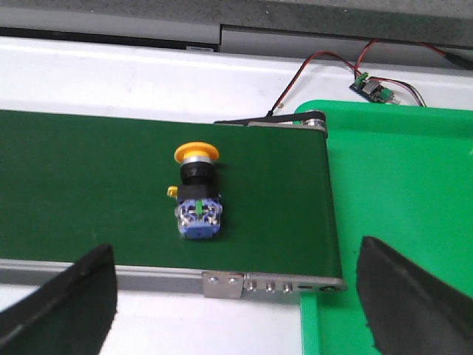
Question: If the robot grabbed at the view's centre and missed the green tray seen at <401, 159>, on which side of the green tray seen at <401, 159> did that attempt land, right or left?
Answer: left

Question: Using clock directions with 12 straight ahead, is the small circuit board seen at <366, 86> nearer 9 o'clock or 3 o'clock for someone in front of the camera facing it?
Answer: 9 o'clock

